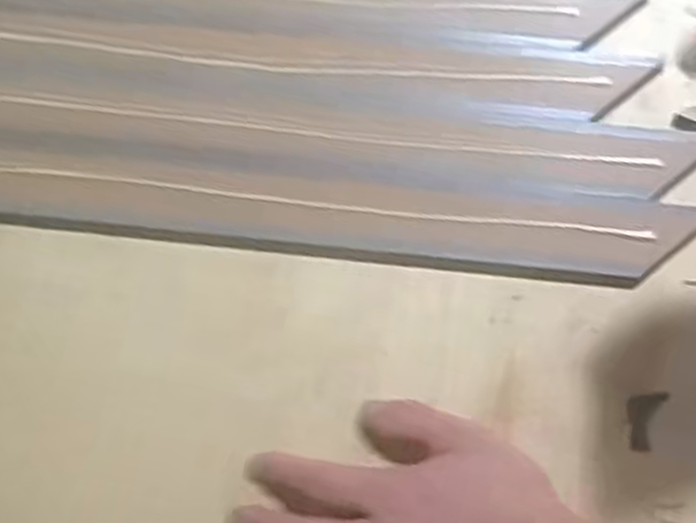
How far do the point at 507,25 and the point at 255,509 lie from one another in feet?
1.021

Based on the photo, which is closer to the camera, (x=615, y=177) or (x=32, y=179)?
(x=615, y=177)

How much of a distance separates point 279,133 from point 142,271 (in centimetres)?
11.2

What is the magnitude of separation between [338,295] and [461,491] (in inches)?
5.10

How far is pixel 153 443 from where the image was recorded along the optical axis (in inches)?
20.26

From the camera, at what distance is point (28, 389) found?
20.62 inches

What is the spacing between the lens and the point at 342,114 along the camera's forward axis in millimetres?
536

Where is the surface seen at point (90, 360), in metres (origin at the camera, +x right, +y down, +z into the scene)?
(-0.142, 0.054, 0.526)

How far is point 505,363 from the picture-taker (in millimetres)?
498

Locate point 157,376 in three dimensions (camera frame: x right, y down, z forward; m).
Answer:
(-0.104, 0.063, 0.521)

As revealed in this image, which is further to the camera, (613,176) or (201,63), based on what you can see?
(201,63)

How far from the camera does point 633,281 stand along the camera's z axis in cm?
49.6

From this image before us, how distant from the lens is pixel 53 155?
0.559 metres

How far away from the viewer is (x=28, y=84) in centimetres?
57.0

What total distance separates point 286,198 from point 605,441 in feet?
0.737

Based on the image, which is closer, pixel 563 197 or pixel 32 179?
pixel 563 197

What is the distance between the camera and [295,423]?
506mm

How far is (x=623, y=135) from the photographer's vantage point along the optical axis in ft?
1.681

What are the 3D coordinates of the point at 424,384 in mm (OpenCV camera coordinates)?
(43, 67, 501)

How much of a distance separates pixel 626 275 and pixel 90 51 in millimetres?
349

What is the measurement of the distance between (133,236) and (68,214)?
41mm
